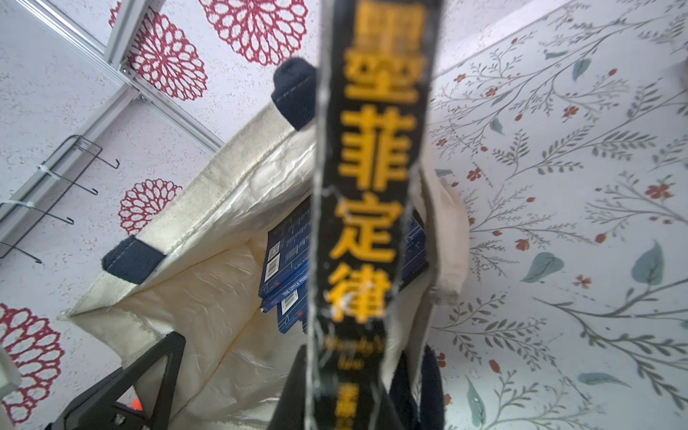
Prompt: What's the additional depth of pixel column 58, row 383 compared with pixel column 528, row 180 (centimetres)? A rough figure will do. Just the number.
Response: 18

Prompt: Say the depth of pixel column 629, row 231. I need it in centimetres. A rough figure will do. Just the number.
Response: 21

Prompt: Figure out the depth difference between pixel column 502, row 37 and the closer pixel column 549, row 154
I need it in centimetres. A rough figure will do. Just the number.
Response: 13

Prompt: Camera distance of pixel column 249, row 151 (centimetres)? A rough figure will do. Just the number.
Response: 19

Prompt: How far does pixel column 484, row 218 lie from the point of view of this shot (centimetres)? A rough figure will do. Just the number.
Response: 29

